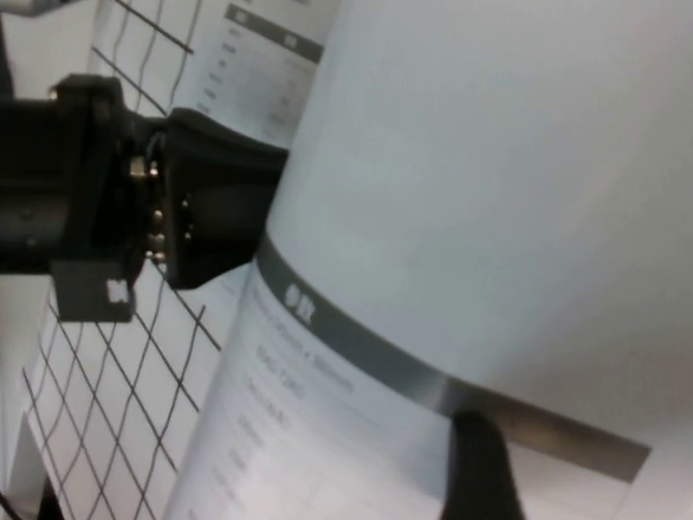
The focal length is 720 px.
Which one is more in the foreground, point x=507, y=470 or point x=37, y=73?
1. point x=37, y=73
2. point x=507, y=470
2
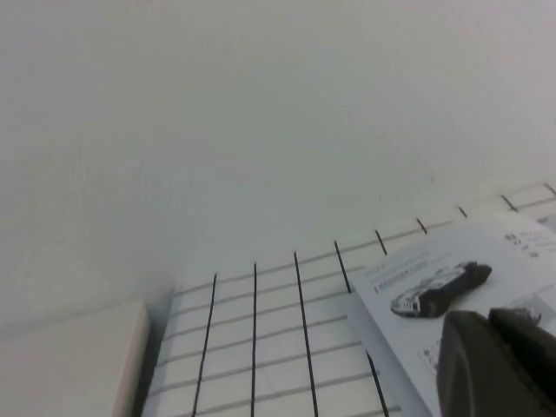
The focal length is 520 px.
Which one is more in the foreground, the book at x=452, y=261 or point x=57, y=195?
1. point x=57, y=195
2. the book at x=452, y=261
2
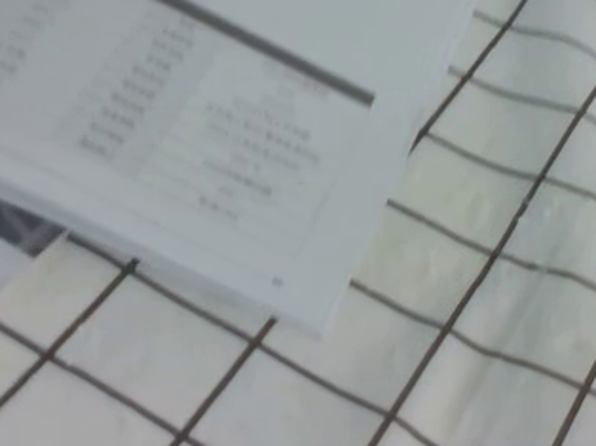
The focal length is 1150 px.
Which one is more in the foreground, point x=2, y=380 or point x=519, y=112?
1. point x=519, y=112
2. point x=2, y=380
2
